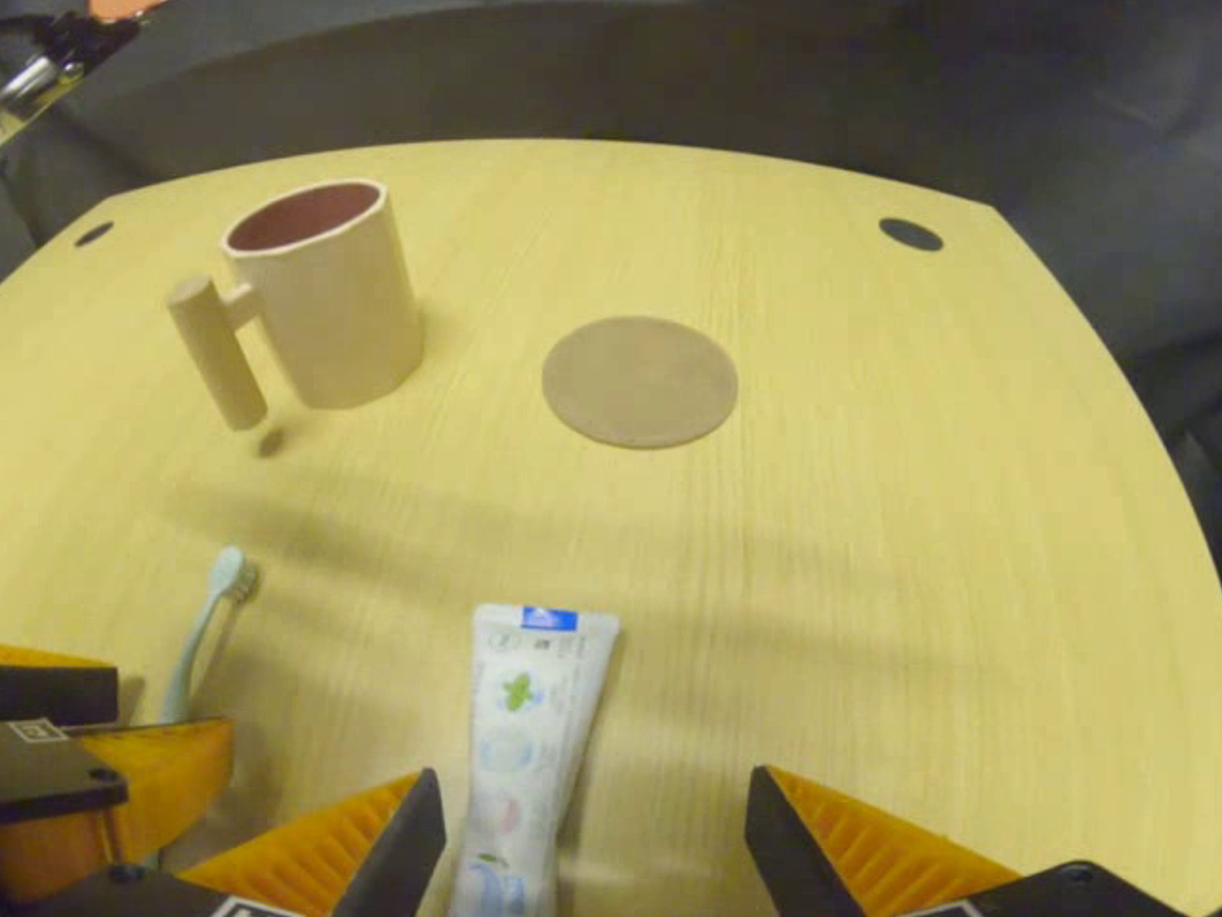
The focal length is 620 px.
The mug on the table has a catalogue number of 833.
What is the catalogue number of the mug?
It is 833.
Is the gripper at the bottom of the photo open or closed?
The gripper is open.
Work out how far the coaster at pixel (640, 381) is from the desktop at pixel (948, 574). In millimetres, please.
The coaster at pixel (640, 381) and the desktop at pixel (948, 574) sit about 174 mm from each other.
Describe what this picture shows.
A gripper reaches over a light wooden table holding a mug, a round brown coaster, a toothbrush and a tube of toothpaste, with dark fabric behind.
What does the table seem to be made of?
It seems to be made of light-coloured wood or a wood-look laminate.
Tell me how far into the scene the desktop at pixel (948, 574) sits, measured from the camera. In millimetres, please.
The camera sees the desktop at pixel (948, 574) at a depth of 230 mm.
